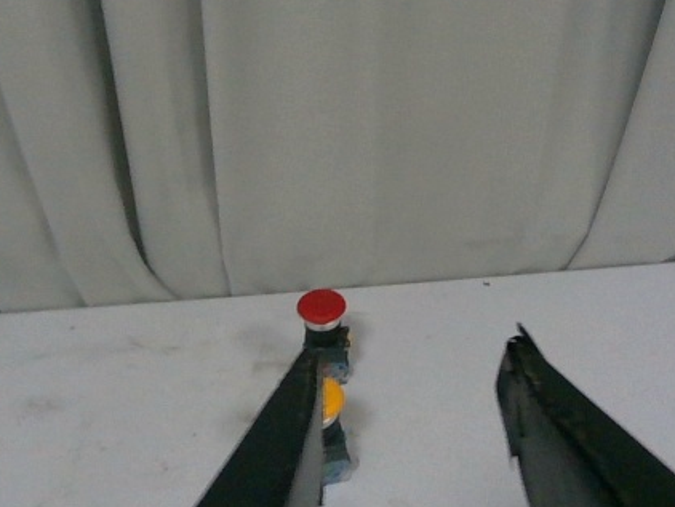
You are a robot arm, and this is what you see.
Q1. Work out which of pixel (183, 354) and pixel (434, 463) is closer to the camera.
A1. Pixel (434, 463).

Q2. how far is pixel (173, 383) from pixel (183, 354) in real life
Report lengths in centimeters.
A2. 3.4 cm.

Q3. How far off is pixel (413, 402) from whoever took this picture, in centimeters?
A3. 50.8 cm.

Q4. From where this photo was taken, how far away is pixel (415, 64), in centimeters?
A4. 46.6 cm.

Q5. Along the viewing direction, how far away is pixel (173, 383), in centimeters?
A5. 53.6 cm.

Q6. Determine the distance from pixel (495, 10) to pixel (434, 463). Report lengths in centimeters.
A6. 32.5 cm.

